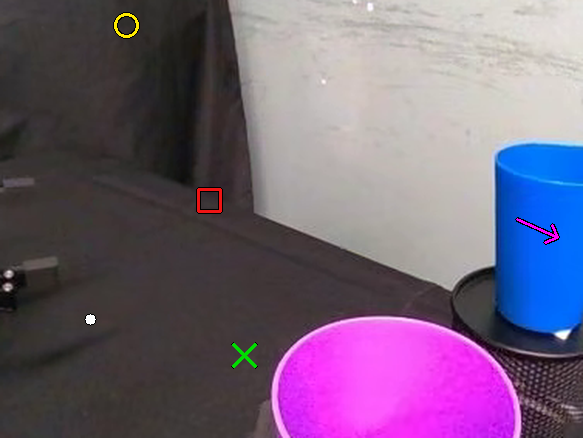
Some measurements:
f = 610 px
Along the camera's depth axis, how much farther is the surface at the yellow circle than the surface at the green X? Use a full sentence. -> From the viewpoint, the surface at the yellow circle is farther than the surface at the green X by approximately 42.2 cm.
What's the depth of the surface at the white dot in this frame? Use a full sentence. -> The estimated depth of the surface at the white dot from the camera is 48.7 cm.
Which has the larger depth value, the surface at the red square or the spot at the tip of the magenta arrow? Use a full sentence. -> Checking the surface at the red square against the spot at the tip of the magenta arrow, the farther from the camera turns out to be the surface at the red square.
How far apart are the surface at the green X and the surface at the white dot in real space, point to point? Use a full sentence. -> The real-world distance between the surface at the green X and the surface at the white dot is approximately 13.3 cm.
